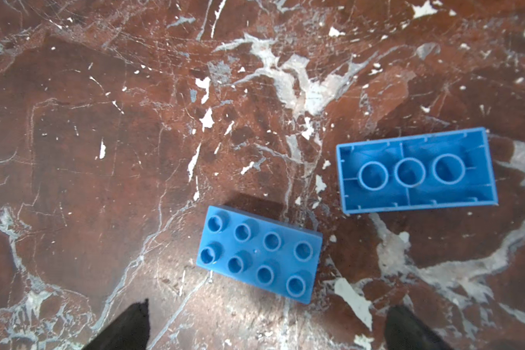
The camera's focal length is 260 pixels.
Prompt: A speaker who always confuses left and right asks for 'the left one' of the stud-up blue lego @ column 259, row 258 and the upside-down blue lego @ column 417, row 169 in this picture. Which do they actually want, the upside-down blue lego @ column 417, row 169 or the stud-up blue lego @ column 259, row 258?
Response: The upside-down blue lego.

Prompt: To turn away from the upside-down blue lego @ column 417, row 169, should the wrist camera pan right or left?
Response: Left.

